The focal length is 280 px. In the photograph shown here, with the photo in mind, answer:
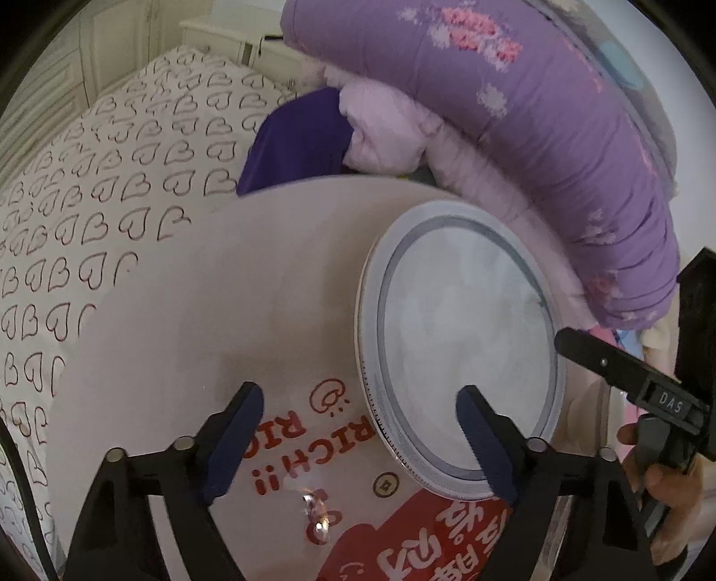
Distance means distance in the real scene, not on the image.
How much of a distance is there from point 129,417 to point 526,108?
408 mm

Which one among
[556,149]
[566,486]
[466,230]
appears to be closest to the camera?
[566,486]

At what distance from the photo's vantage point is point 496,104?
22.8 cm

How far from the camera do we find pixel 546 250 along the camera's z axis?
42.7 cm

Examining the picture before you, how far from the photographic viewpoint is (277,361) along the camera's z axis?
100mm

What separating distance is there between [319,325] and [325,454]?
0.05 m

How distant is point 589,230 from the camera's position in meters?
0.30

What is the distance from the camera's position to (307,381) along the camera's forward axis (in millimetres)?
102

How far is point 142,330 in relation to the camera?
8.1 cm

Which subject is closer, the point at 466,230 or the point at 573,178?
the point at 466,230

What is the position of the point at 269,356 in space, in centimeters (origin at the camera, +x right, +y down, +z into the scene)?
(-3.3, 1.7, 9.9)

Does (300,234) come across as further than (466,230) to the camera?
No

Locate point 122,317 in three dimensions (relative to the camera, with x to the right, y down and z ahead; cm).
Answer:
(-9.0, 0.2, 7.8)

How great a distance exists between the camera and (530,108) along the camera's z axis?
8.02 inches

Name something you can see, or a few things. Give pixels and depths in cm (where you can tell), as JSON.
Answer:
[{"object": "round pinkish table", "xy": [223, 313], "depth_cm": 9.6}, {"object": "grey-blue ring", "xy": [457, 358]}, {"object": "purple floral quilt", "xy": [514, 111], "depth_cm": 22.0}, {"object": "heart-print sheet", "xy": [112, 178]}]

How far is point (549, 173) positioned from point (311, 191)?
335 millimetres

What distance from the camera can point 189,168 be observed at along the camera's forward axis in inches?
20.14

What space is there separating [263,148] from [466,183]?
33.0cm
